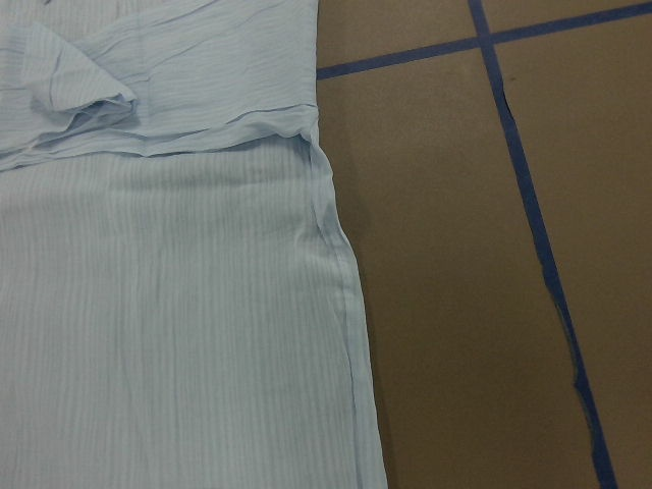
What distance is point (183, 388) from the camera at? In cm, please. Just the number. 31.6
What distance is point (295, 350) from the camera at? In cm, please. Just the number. 31.4
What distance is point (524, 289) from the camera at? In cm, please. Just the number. 30.7
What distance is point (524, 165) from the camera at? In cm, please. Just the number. 33.1
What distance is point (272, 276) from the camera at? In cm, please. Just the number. 32.9
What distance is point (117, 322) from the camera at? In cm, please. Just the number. 33.4
